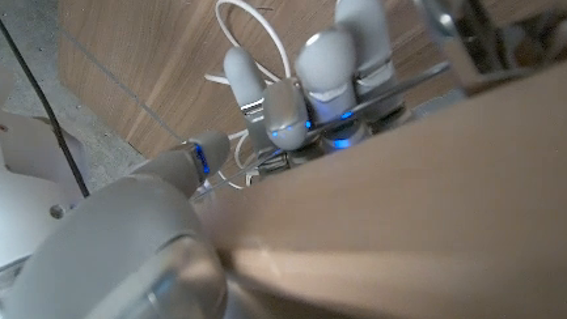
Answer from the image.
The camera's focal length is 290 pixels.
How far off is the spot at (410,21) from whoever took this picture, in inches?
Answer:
10.6 inches from the camera.
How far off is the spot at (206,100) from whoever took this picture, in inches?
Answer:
18.9 inches from the camera.
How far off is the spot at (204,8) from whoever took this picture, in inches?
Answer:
13.8 inches from the camera.
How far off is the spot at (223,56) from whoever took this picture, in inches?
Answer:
15.6 inches from the camera.
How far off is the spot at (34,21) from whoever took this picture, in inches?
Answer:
27.0 inches from the camera.
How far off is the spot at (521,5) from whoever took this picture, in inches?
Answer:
9.1 inches from the camera.
